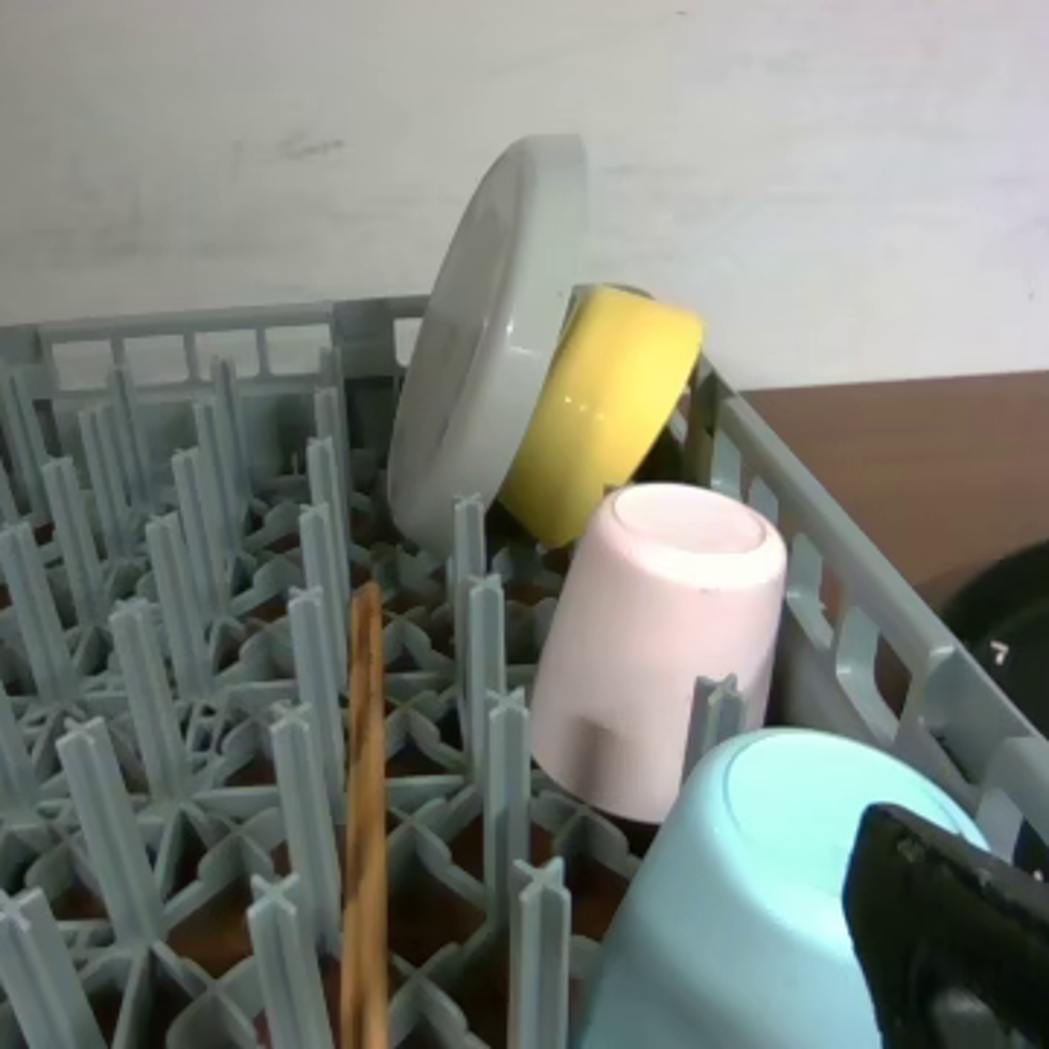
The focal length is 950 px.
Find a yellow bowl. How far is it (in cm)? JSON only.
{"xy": [630, 351], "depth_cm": 36.3}
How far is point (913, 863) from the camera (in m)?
0.08
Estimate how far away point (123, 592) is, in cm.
43.2
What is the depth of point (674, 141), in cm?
55.1
